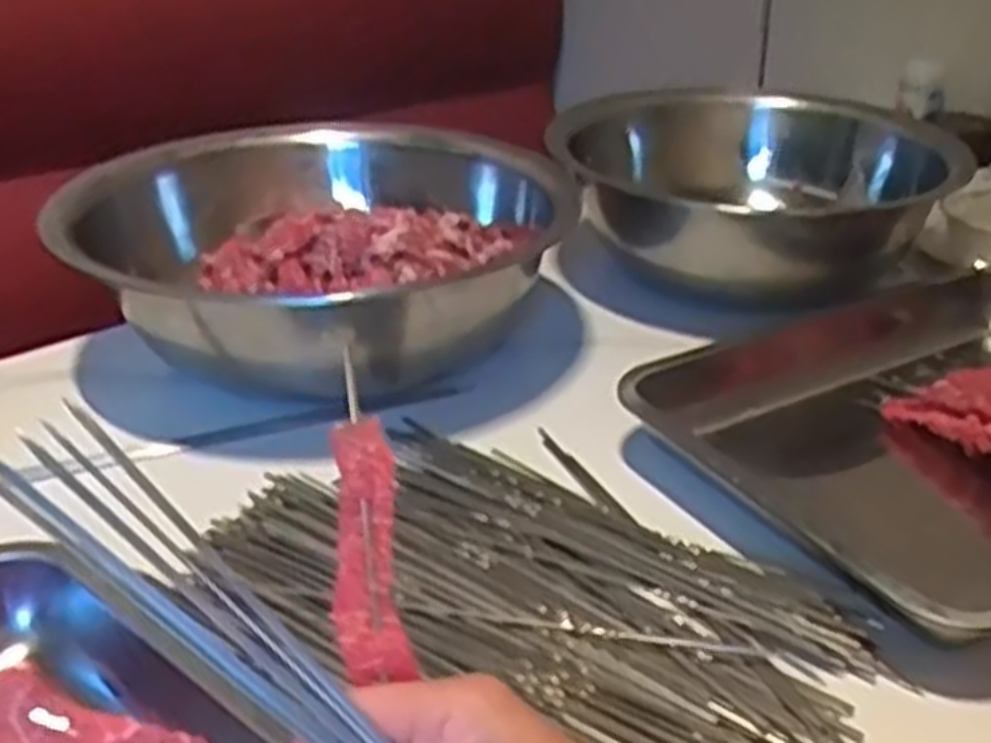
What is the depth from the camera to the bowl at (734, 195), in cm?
98.1
